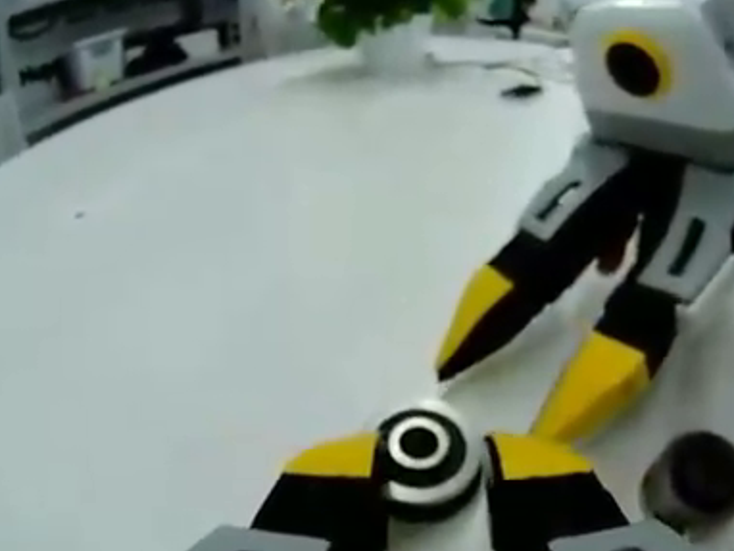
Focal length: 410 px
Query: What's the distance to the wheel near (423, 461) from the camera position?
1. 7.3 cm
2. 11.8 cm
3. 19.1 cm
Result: 2
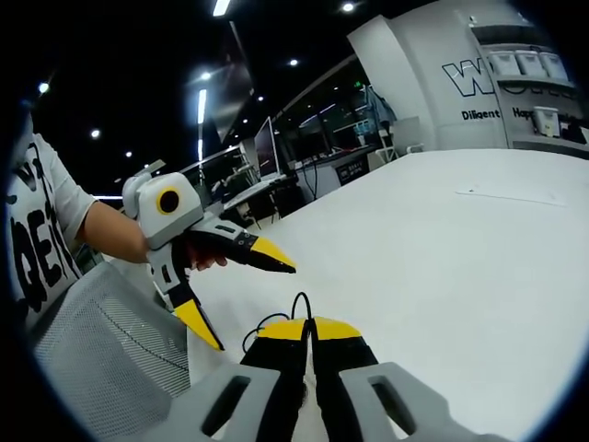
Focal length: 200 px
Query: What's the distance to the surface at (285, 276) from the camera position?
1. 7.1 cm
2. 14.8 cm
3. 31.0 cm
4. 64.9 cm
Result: 3
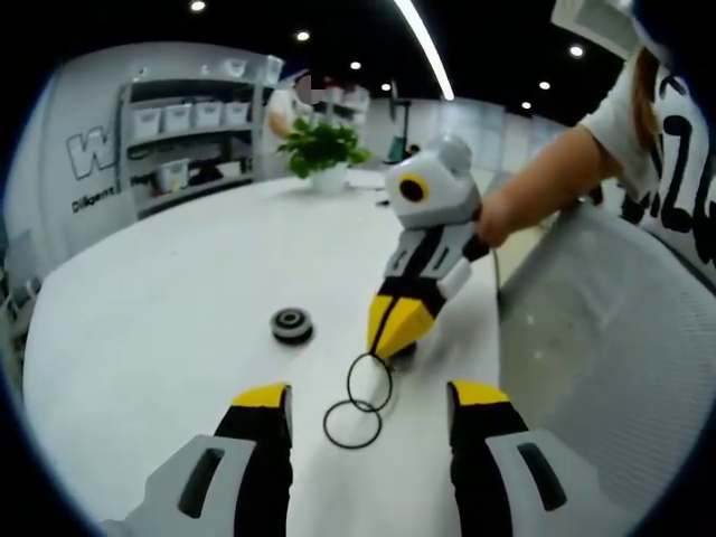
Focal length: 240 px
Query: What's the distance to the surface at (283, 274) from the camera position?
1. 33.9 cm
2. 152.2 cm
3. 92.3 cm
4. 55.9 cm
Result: 1
